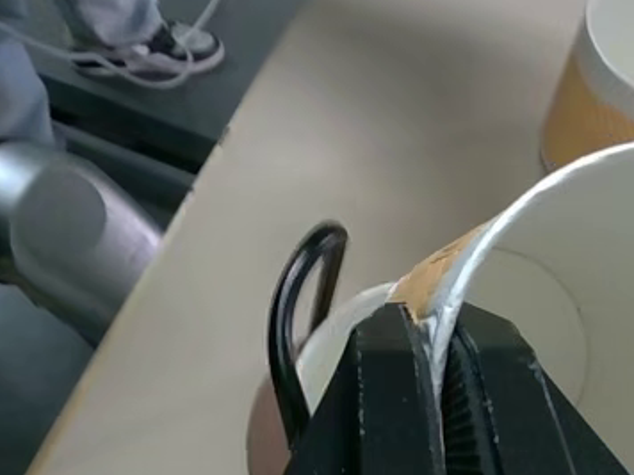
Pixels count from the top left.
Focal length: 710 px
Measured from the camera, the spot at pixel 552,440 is 6.5cm away.
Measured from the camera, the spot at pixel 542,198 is 8.9cm away.
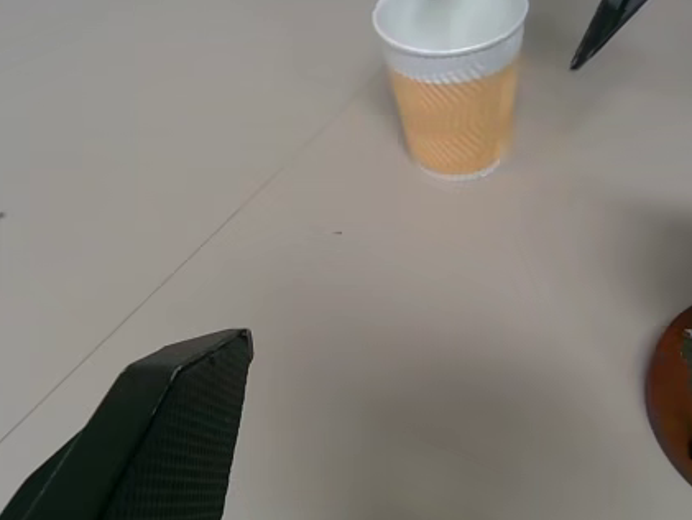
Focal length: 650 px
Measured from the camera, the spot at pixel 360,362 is 29.2cm away.
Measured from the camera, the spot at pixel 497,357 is 27.8cm away.
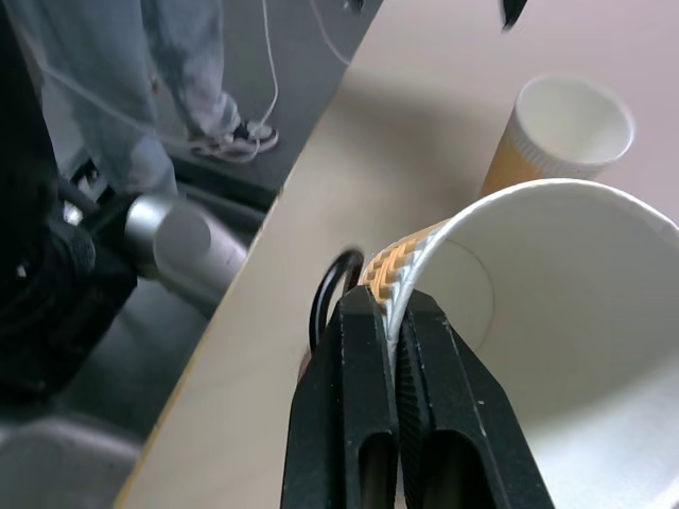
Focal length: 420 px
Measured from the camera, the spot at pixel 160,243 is 40.6cm away.
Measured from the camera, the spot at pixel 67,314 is 34.2cm away.
